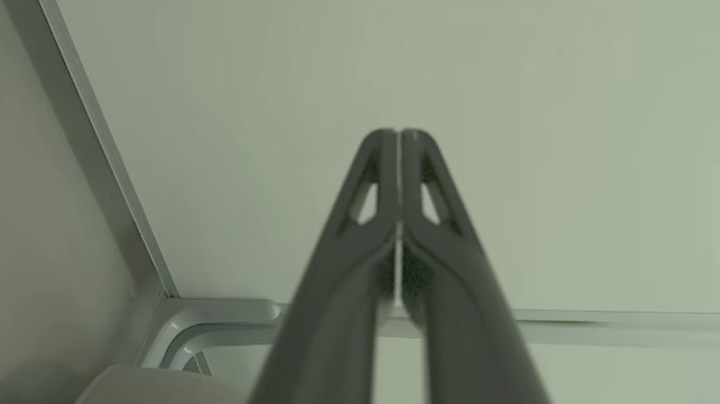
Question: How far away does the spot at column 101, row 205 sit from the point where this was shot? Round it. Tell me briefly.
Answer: 34 inches from the camera.

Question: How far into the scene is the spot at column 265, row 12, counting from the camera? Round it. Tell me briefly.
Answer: Looks like 24 inches.

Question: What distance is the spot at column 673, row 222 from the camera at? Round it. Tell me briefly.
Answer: Looks like 28 inches.

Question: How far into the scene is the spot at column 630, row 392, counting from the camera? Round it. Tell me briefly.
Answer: Somewhere near 37 inches.

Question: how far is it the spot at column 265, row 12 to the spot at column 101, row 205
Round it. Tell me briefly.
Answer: 17 inches or so.

